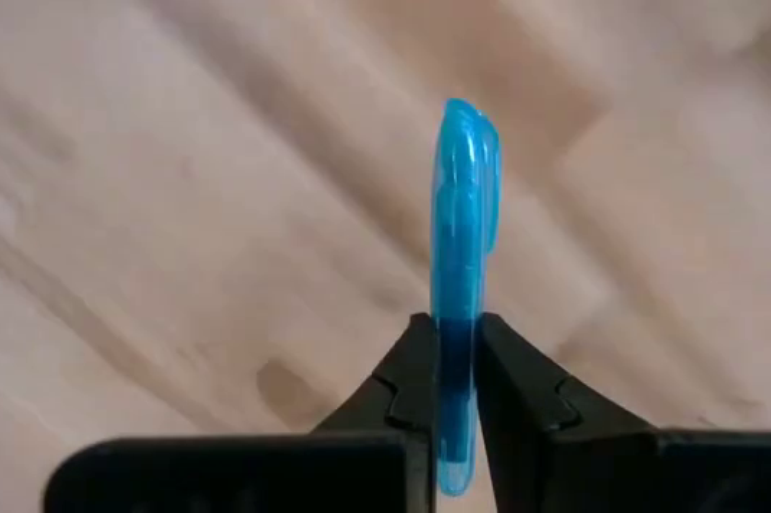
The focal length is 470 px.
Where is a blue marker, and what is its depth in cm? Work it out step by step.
Position in the image: (466, 180)
Opposite edges: (431, 296), (483, 298)
Size in pixels = √((483 − 431)² + (298 − 296)²) = 52 px
True size ≈ 1.1 cm
Distance from the camera = focal length × true size / size in pixels = 470 × 1.1 / 52 = 9.9 cm
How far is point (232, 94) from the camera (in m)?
0.145
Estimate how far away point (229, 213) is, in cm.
15.0
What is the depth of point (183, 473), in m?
0.036
